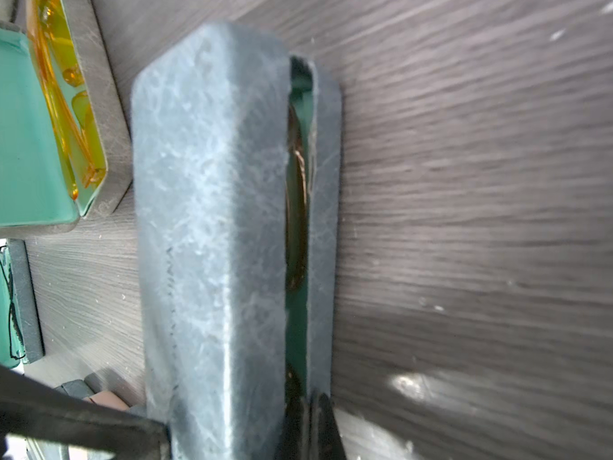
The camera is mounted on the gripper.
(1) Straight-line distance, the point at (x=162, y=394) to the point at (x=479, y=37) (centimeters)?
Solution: 13.5
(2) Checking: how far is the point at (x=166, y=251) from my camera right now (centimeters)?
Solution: 9.6
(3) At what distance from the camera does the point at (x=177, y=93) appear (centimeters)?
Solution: 8.3
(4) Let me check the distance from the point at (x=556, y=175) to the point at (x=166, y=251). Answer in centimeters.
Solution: 10.3
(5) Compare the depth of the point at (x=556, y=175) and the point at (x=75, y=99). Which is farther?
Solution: point at (x=75, y=99)
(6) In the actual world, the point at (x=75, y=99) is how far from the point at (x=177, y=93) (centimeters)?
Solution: 17.1
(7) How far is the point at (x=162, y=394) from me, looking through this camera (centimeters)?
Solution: 10.6
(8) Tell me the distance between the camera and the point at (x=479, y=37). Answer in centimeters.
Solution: 6.8
